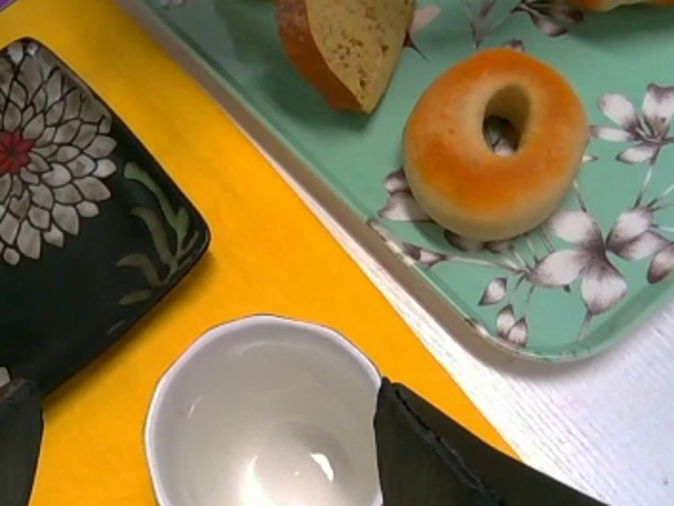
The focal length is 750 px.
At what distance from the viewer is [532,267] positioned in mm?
376

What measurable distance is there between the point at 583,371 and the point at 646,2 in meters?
0.20

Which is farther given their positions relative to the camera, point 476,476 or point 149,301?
point 149,301

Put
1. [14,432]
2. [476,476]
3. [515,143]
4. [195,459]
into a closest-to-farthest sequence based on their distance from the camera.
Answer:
[476,476], [14,432], [195,459], [515,143]

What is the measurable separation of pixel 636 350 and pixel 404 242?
0.12 metres

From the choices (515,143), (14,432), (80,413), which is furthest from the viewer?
(515,143)

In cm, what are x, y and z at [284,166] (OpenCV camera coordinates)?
(-2.9, -4.7, 41.2)

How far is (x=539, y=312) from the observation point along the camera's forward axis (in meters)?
0.37

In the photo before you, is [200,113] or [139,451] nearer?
[139,451]

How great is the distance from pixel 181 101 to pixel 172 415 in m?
0.23

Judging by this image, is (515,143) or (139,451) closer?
(139,451)

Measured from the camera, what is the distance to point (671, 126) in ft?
1.33

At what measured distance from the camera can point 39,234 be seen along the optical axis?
39.0 cm

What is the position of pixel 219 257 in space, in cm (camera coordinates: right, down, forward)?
(-6.1, 0.3, 38.2)

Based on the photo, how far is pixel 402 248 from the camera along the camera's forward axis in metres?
0.38

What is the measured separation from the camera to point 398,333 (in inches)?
14.14

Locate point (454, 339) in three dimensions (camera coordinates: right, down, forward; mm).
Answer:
(55, 42, 364)

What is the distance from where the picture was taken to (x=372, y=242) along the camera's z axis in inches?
15.11

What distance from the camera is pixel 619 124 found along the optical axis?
407mm

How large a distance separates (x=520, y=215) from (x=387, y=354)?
8.8 cm

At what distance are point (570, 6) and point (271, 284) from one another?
0.23 meters

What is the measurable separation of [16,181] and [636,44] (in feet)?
1.13

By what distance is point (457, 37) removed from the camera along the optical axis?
0.44 metres
